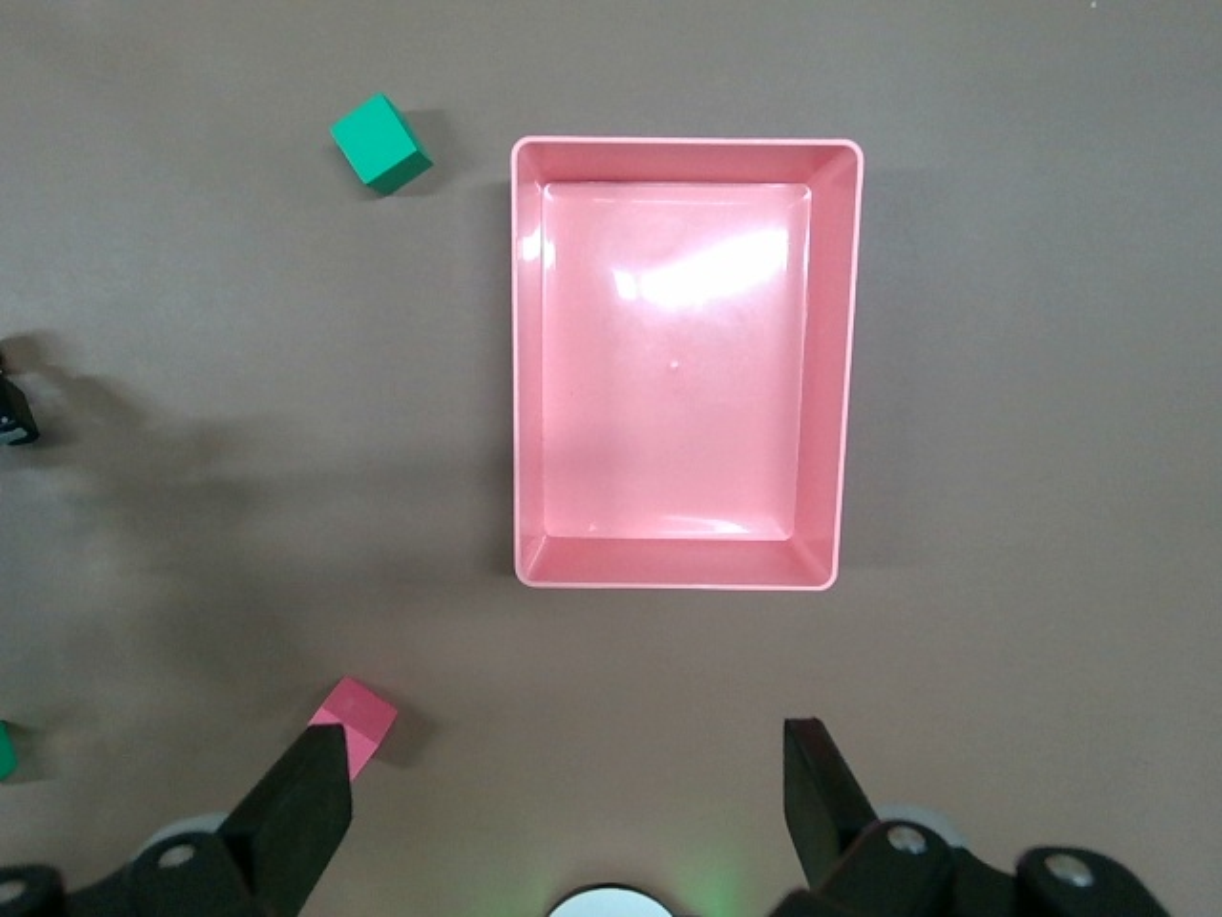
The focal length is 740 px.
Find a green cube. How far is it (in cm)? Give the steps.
Position in the image: (379, 144)
Opposite edges: (351, 165), (410, 126)
Apparent size = sqrt((410 - 351)**2 + (165 - 126)**2) = 71 px
Real size ~ 5.3 cm
Depth = focal length * real size / apparent size = 740 * 5.3 / 71 = 55.2 cm
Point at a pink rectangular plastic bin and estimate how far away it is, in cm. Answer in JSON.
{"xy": [684, 268], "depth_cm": 60.7}
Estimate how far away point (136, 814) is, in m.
0.712
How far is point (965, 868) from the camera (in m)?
0.102
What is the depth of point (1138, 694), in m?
0.671
